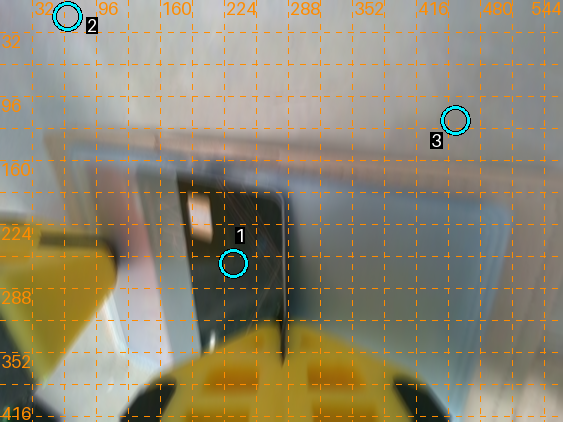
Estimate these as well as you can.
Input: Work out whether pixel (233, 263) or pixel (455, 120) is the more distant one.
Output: Pixel (233, 263)
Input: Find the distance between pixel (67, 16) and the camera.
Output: About 4.1 in
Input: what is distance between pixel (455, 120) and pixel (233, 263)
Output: About 2.7 in
